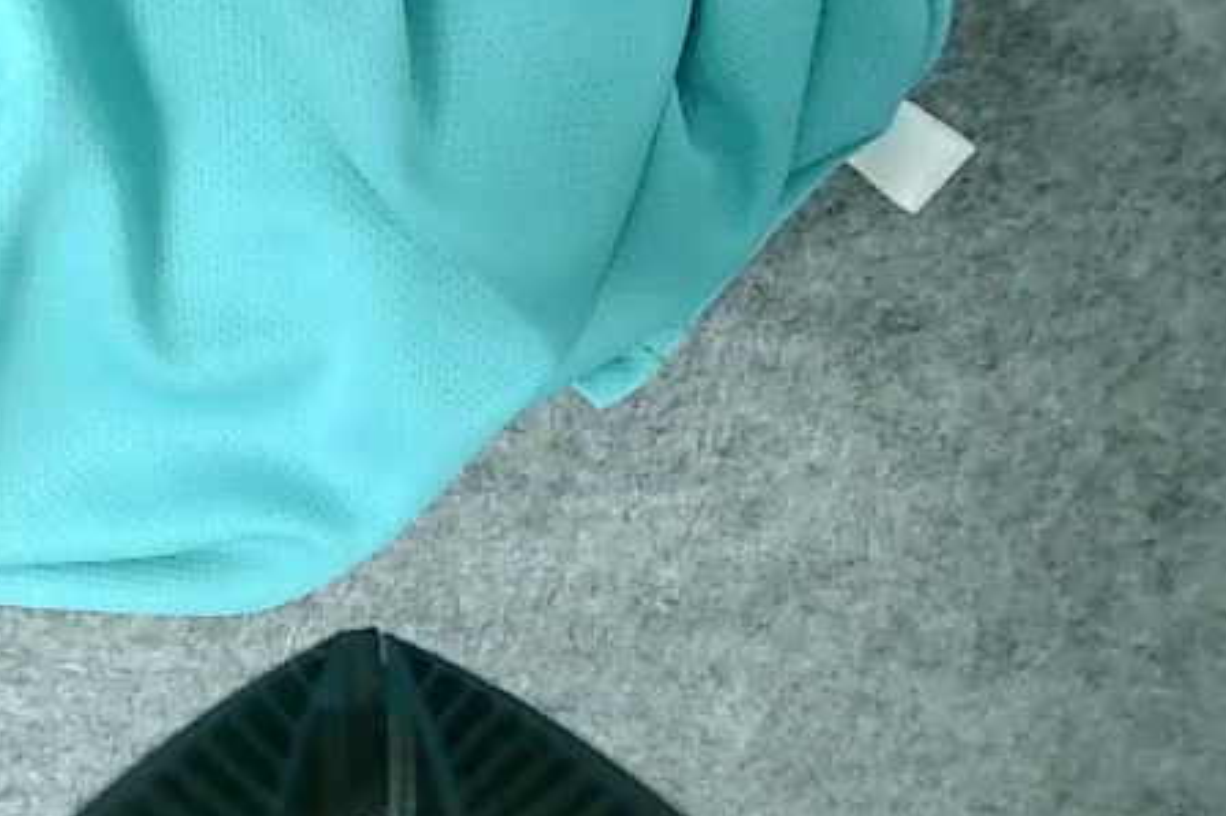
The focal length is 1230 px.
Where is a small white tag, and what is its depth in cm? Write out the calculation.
Pixel: (912, 157)
Edge pixels: (878, 190), (944, 124)
Apparent span = sqrt((944 - 878)^2 + (190 - 124)^2) = 93 px
Physical span: about 1.3 cm
Distance from the camera = focal length * physical span / apparent span = 1230 * 1.3 / 93 = 17.2 cm
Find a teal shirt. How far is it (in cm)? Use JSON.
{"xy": [132, 206], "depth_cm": 16.3}
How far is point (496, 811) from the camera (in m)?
0.104
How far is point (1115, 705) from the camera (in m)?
0.224
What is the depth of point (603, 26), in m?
0.153
